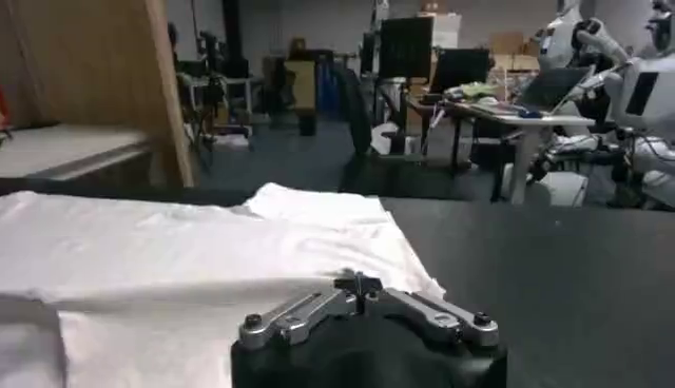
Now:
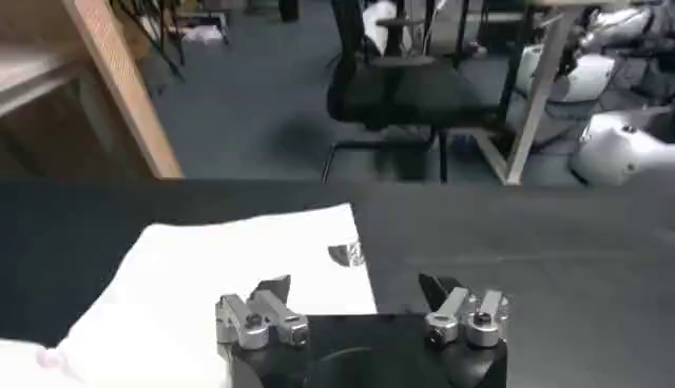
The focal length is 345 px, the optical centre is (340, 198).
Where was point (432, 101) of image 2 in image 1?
[426, 194]
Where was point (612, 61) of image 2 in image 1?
[585, 178]
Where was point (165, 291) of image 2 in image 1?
[248, 230]
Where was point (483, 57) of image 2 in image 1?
[475, 172]
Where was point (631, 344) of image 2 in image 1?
[507, 256]
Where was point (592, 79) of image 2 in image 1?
[568, 191]
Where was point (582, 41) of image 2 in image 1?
[548, 155]
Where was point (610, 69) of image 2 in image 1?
[584, 184]
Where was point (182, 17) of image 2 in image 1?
[217, 127]
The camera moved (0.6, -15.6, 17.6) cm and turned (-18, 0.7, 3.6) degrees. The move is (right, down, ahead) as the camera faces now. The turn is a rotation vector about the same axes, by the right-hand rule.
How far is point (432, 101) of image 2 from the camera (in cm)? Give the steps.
In image 1: (426, 194)
Lens distortion: small
Corrected for the turn = (426, 194) rotated by (18, -0.7, -3.6) degrees = (422, 76)
Disparity in y = 76 - 101 = -25 px
Pixels from centre = 76 - 198 = -122 px
Depth = (focal length * move down - pixels from centre * move ahead) / disparity = (345 * (-15.6) - (-122) * 17.6) / (-25) = (-5382 - (-2147.2)) / (-25) = -3234.8 / (-25) = 129.4 cm
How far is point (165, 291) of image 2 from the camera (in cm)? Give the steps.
In image 1: (248, 230)
Lens distortion: small
Corrected for the turn = (248, 230) rotated by (18, -0.7, -3.6) degrees = (241, 126)
Disparity in y = 126 - 291 = -165 px
Pixels from centre = 126 - 198 = -72 px
Depth = (focal length * move down - pixels from centre * move ahead) / disparity = (345 * (-15.6) - (-72) * 17.6) / (-165) = (-5382 - (-1267.2)) / (-165) = -4114.8 / (-165) = 24.9 cm
